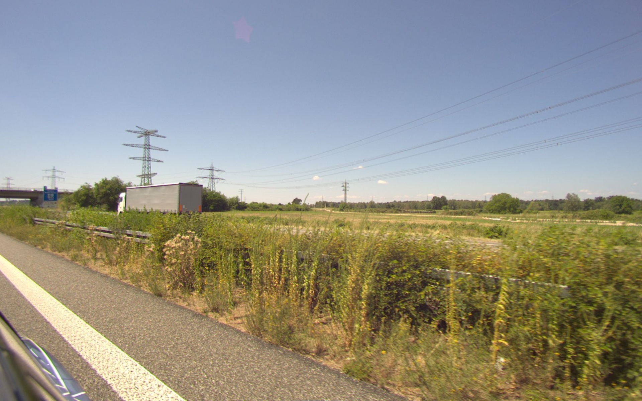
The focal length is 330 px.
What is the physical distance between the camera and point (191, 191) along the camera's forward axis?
3121 cm

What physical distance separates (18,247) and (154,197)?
25.3 metres

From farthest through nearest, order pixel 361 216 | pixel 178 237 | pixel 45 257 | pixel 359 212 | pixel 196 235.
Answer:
pixel 45 257
pixel 178 237
pixel 196 235
pixel 359 212
pixel 361 216

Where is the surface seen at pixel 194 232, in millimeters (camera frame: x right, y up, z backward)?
(-2540, -679, -6950)

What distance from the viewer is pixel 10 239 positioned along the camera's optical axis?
15.5 m

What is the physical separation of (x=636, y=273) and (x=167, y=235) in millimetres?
7811

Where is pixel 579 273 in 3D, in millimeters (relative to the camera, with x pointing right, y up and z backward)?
(2329, -636, -2950)

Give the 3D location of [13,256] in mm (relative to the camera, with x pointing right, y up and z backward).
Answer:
(-8871, -1635, -9790)

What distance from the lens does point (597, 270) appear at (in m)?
2.49

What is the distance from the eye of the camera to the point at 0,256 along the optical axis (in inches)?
384

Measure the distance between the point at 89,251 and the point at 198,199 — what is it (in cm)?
2191

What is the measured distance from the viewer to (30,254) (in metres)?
10.3

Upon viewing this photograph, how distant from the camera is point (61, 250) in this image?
34.5ft

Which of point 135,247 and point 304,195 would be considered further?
point 135,247

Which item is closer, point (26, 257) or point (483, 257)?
point (483, 257)

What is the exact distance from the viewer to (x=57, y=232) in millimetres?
12860

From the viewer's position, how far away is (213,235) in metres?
6.74

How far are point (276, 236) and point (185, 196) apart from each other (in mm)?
28446

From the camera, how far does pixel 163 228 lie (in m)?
7.25

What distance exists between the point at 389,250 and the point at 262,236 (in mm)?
7370

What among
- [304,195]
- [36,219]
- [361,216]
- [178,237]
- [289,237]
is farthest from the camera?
[36,219]

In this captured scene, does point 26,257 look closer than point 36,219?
Yes

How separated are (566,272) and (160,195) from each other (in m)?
37.6
